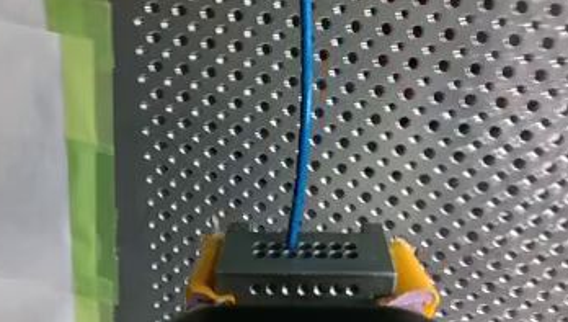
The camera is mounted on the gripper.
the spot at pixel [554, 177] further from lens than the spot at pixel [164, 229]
No.
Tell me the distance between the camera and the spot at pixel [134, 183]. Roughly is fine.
401 mm.
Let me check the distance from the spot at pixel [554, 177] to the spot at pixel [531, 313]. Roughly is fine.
112 mm.
